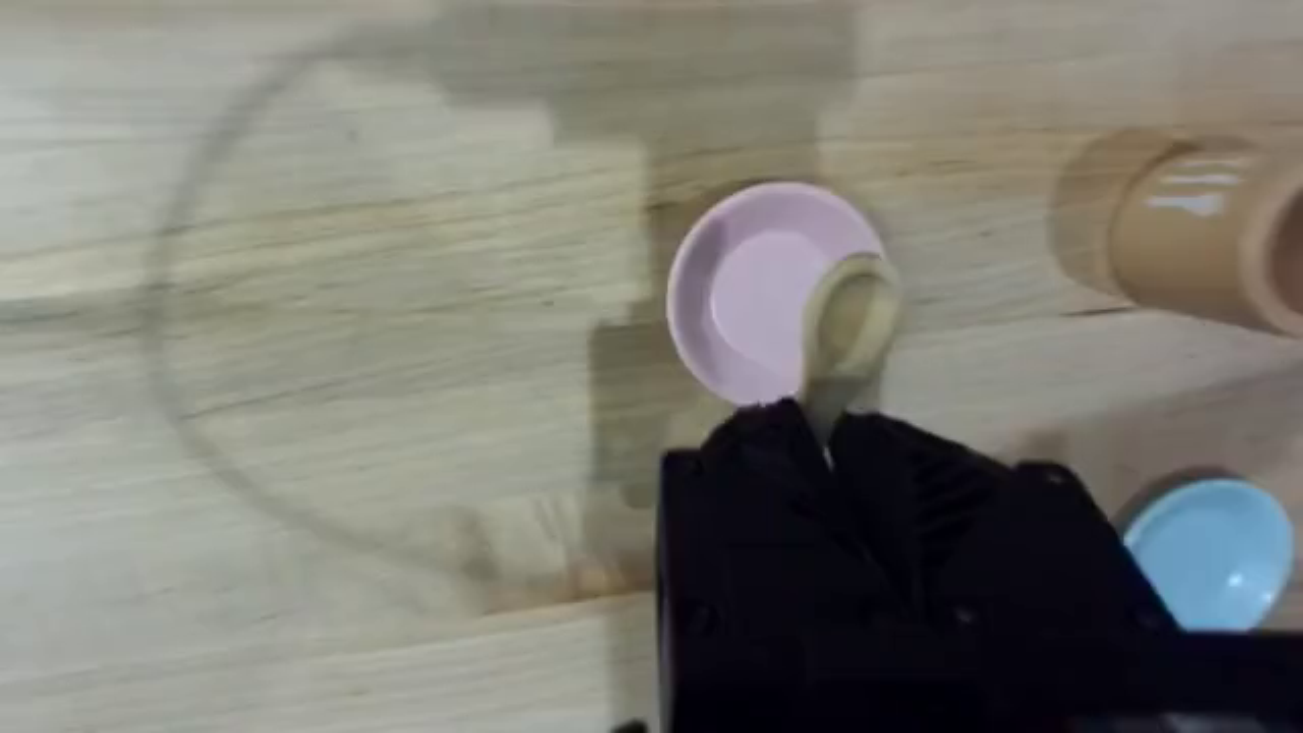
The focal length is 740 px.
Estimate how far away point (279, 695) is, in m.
0.282
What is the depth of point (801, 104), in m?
0.253
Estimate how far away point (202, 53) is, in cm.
22.9
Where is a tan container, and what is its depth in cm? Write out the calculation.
Location: (1206, 237)
Opposite edges: (1205, 151), (1205, 318)
Span in pixels = 318 - 151 = 167 px
True span ≈ 5.6 cm
Distance from the camera = focal length · true span / span in pixels = 740 · 5.6 / 167 = 24.8 cm
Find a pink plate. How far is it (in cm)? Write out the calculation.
Location: (762, 247)
Opposite edges: (700, 381), (819, 187)
Span in pixels = √((819 - 700)² + (381 - 187)²) = 228 px
True span ≈ 7.7 cm
Distance from the camera = focal length · true span / span in pixels = 740 · 7.7 / 228 = 25.0 cm
